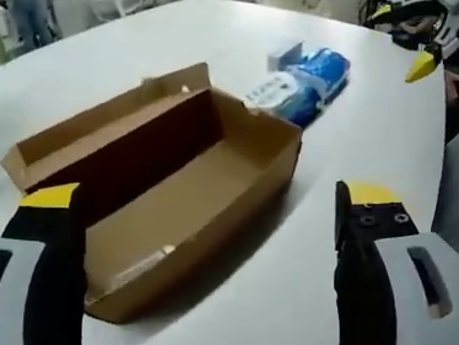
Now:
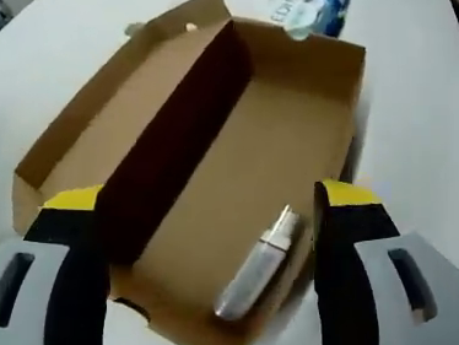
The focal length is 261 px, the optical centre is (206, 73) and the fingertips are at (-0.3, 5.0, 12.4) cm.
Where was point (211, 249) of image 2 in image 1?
[127, 245]
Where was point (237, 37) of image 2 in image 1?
[211, 104]
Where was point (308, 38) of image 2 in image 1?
[260, 115]
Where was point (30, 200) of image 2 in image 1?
[17, 171]
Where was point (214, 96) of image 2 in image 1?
[179, 142]
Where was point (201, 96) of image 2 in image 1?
[167, 137]
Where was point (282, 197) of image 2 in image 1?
[191, 224]
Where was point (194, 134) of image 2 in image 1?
[153, 164]
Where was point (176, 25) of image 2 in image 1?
[175, 85]
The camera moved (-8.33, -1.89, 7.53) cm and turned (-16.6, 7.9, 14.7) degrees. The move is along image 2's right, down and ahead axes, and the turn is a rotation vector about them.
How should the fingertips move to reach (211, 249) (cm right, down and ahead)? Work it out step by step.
In image 1: (127, 245)
Lens distortion: too large to triangulate
Depth ≈ 20.4 cm
Right of the camera ≈ 0.5 cm
Down from the camera ≈ 16.6 cm
Offset = (right, down, depth) - fingertips = (0.5, 16.6, 20.4) - (-0.3, 5.0, 12.4) = (0.8, 11.6, 8.0) cm
Would the fingertips close on that exact spot? no
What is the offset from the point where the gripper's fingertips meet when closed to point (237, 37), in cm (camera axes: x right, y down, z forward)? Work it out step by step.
In image 1: (211, 104)
Lens distortion: small
Corrected for the turn = (211, 104) rotated by (16.6, -7.9, -14.7) degrees = (173, 31)
Shift in x = 173 - 237 = -64 px
Pixels from centre = 173 - 206 = -33 px
Depth = (focal length × move right - pixels from centre × move ahead) / shift = (261 × (-8.33) - (-33) × 7.53) / (-64) = (-2174.13 - (-248.49)) / (-64) = -1925.64 / (-64) = 30.1 cm
Right of the camera = (x - centre x) × depth / focal length = (237 - 206) × 30.1 / 261 = 3.6 cm
Down from the camera = (y - centre y) × depth / focal length = (37 - 73) × 30.1 / 261 = -4.2 cm
Offset = (right, down, depth) - fingertips = (3.6, -4.2, 30.1) - (-0.3, 5.0, 12.4) = (3.9, -9.2, 17.7) cm
Would the fingertips close on that exact spot? no
